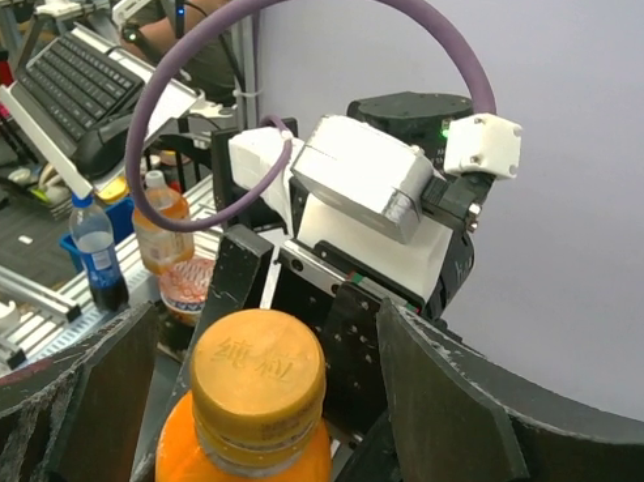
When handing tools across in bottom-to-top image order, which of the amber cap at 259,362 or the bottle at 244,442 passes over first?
The bottle
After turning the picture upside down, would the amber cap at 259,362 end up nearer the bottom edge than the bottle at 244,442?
Yes
